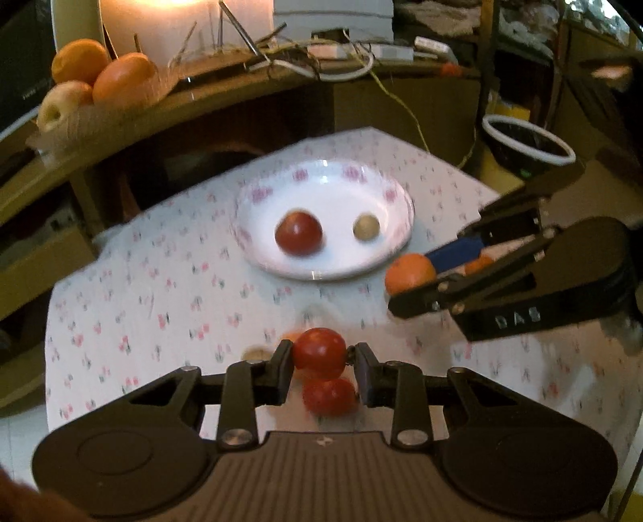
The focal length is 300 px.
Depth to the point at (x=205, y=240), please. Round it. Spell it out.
thirty-one centimetres

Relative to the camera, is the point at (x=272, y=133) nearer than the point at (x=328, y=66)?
no

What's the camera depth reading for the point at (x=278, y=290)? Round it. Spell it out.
twenty-six centimetres

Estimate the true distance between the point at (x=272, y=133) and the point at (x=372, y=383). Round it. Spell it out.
forty-eight centimetres

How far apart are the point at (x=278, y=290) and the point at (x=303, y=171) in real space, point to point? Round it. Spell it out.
sixteen centimetres

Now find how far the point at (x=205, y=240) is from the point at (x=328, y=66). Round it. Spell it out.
thirty-five centimetres

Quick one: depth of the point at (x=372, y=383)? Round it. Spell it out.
eleven centimetres

